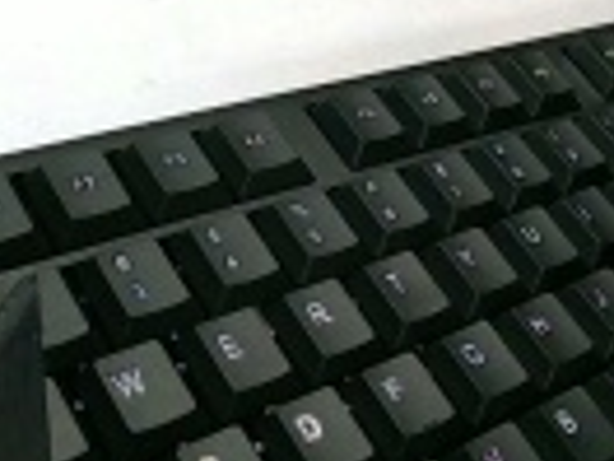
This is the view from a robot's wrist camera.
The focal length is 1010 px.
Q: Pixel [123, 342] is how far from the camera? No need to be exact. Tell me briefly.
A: Roughly 0.17 m from the viewpoint.
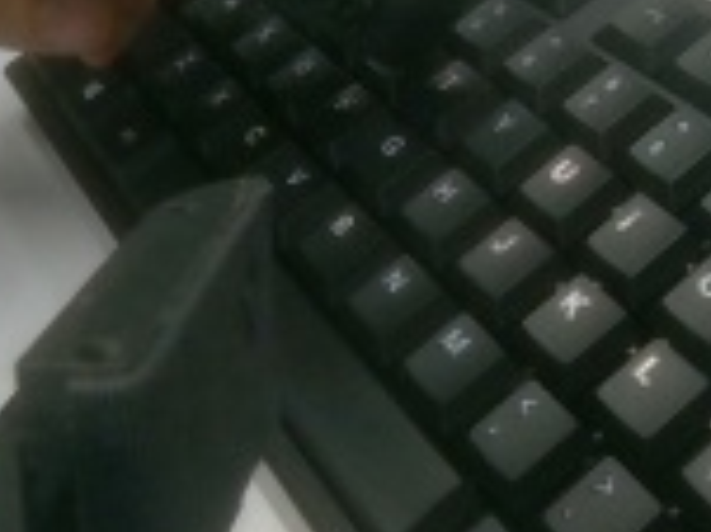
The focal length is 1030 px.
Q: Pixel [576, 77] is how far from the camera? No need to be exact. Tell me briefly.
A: Roughly 0.21 m from the viewpoint.
